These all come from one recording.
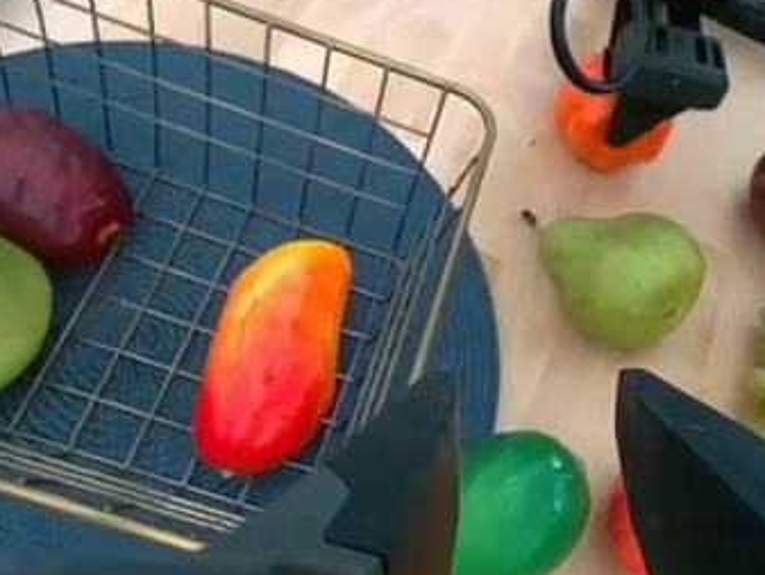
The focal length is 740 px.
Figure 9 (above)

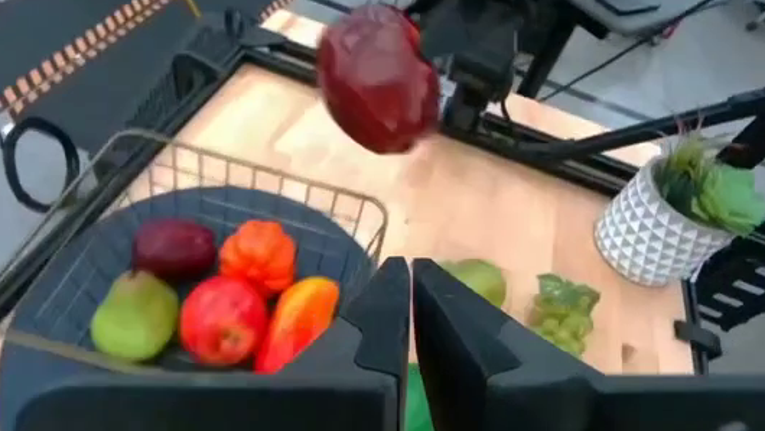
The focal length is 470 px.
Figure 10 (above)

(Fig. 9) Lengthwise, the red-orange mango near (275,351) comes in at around 111 mm.
